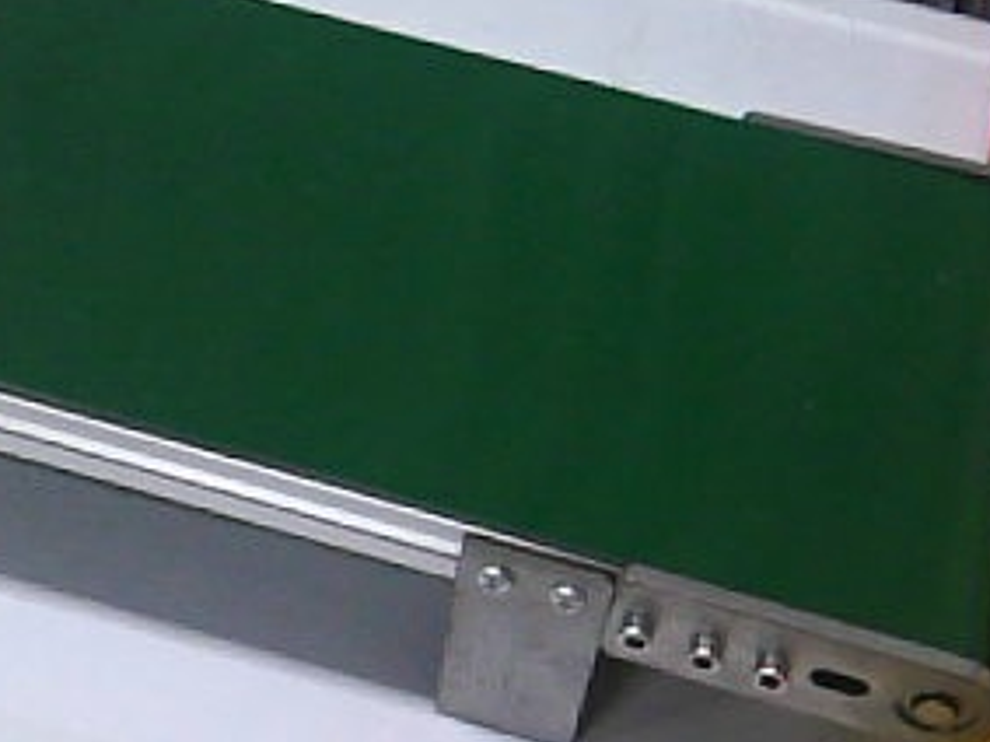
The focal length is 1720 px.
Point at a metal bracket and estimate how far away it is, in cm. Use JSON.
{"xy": [529, 614], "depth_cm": 36.5}
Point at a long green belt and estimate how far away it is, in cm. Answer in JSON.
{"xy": [397, 299], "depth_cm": 39.3}
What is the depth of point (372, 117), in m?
0.431
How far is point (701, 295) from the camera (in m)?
0.402
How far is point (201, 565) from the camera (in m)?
0.427
